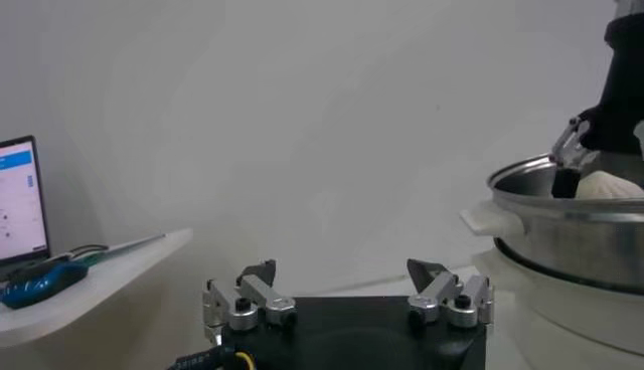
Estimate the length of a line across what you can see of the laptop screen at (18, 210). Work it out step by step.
Actual span ≈ 23.0 cm
Endpoints: (9, 140), (25, 260)
Span in pixels = sqrt((25 - 9)^2 + (260 - 140)^2) = 121 px
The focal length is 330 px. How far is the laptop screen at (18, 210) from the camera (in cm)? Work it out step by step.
Depth = focal length * actual span / span in pixels = 330 * 23.0 / 121 = 62.7 cm
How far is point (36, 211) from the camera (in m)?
0.61
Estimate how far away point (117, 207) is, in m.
0.70
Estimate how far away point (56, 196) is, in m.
0.71
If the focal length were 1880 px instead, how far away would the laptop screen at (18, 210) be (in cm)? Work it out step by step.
Depth = focal length * actual span / span in pixels = 1880 * 23.0 / 121 = 357.4 cm
